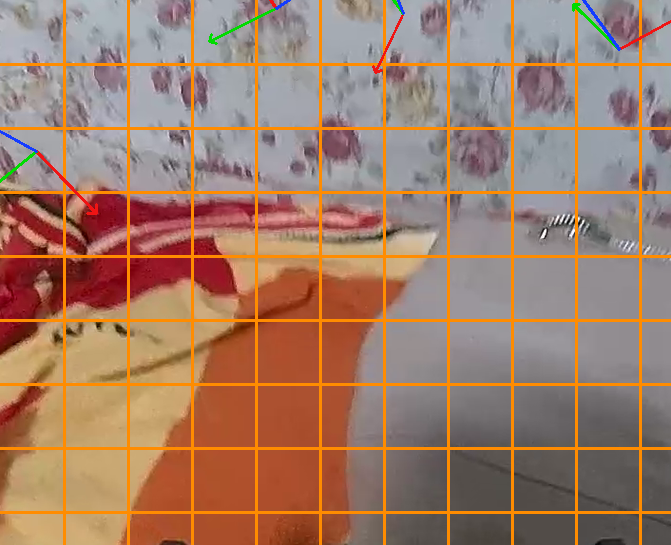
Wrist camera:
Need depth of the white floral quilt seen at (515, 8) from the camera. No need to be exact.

0.28 meters

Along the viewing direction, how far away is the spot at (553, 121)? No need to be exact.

0.28 meters

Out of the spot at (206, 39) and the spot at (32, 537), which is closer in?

the spot at (32, 537)

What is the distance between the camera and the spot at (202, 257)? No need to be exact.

0.31 meters

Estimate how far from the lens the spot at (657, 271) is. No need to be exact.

0.20 meters

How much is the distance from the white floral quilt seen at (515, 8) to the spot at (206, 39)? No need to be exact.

0.17 meters

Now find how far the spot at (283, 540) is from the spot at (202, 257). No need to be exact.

0.18 meters

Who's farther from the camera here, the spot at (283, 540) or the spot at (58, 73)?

the spot at (58, 73)

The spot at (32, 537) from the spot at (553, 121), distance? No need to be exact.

0.29 meters

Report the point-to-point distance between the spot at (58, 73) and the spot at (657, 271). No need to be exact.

0.38 meters

